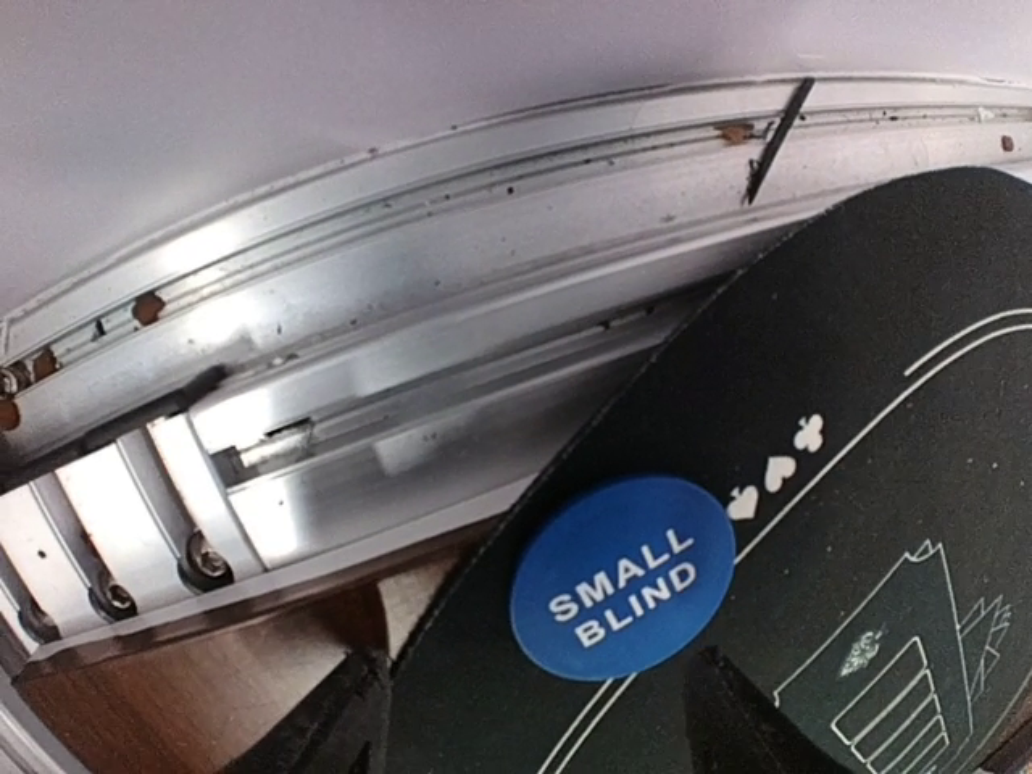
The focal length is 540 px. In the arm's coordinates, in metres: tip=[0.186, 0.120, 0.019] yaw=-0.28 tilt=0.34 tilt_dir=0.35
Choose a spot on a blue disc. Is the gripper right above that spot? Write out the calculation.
Blue disc: at (621, 581)
Spot straight below the gripper: (528, 660)
Gap right in the image ~ 0.018 m
Gap up in the image ~ 0.016 m
Image right, in the arm's axes = (cos(yaw), sin(yaw)) = (cos(-0.28), sin(-0.28)) = (0.961, -0.276)
Image up, in the arm's axes = (-sin(yaw), cos(yaw)) = (0.276, 0.961)
Move = gap right * image right + gap up * image up = 0.018 * (0.961, -0.276) + 0.016 * (0.276, 0.961) = (0.022, 0.010) m
Goal = tip + move = (0.186, 0.120) + (0.022, 0.010) = (0.208, 0.130) m
Distance to move = sqrt(0.022**2 + 0.010**2) = 0.024 m
Lined up (within 0.02 m)? 0.024 >= 0.02, so no
